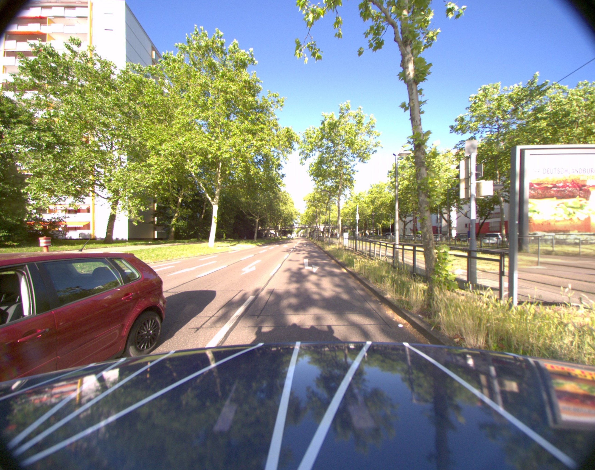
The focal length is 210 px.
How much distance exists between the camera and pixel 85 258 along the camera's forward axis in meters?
11.8

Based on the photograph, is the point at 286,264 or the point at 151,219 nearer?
the point at 286,264

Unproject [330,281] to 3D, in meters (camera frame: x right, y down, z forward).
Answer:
(1.13, 1.57, 7.44)

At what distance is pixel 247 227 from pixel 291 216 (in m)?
13.9

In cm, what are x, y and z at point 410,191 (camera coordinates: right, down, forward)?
(1585, -650, 2964)

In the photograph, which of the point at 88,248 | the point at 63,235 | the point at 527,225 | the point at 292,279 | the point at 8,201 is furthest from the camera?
the point at 63,235

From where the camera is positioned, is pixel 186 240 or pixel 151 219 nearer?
pixel 186 240

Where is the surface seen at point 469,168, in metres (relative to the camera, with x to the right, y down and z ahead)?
(4.62, -1.86, 5.65)

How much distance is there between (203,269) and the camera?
11.0 m

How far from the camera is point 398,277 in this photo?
23.0 feet

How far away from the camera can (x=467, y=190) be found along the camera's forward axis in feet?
18.7

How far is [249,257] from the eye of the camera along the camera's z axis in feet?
54.1

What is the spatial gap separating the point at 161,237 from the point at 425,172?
49815 millimetres

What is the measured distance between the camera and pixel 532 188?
10.4ft

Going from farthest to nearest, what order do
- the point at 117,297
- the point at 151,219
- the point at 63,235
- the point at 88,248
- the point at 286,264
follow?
the point at 151,219
the point at 63,235
the point at 88,248
the point at 286,264
the point at 117,297

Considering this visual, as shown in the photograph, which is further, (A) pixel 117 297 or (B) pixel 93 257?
(B) pixel 93 257

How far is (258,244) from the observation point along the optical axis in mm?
34380

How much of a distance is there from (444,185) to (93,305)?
5883mm

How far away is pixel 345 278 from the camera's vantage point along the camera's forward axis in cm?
773

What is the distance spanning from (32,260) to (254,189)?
19296 millimetres

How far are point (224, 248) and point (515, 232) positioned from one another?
22.7 metres

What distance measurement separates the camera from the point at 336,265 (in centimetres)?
1087

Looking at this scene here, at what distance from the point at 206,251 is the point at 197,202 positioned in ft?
75.4
